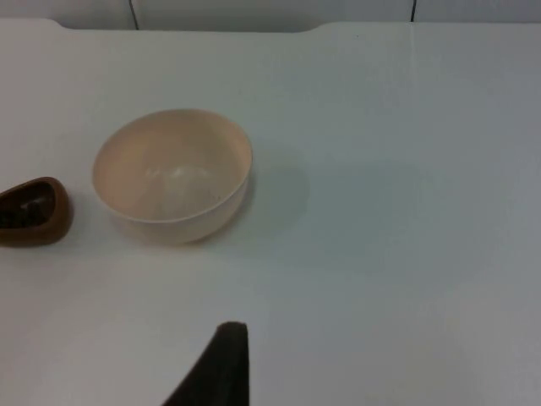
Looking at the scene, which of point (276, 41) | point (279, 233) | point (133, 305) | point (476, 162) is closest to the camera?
point (133, 305)

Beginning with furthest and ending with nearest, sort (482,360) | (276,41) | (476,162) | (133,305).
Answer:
(276,41) > (476,162) > (133,305) > (482,360)

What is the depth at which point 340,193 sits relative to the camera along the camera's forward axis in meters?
0.52

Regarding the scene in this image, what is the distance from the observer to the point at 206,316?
0.44 metres

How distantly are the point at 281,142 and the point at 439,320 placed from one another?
258mm

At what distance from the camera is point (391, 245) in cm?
47.1

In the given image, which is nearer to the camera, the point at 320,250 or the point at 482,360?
the point at 482,360

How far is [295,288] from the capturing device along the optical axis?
44.9 cm

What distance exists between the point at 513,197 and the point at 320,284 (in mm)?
211

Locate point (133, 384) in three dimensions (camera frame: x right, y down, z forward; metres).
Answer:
(-0.105, 0.129, 0.402)

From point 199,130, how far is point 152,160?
2.28 inches

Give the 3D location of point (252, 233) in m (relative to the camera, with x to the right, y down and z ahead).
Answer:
(-0.016, 0.015, 0.491)

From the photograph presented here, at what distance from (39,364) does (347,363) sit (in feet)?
0.81

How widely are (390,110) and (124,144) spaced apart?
11.80 inches

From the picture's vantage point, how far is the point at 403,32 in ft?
2.29

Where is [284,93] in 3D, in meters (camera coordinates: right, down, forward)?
(0.018, -0.152, 0.629)

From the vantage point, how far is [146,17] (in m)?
0.76

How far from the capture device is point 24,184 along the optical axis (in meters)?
0.52

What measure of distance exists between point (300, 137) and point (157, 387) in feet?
1.01

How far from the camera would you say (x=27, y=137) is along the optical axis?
23.82 inches

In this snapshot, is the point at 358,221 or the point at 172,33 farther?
the point at 172,33

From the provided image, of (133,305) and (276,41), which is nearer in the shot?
(133,305)

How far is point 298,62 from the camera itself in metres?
0.67
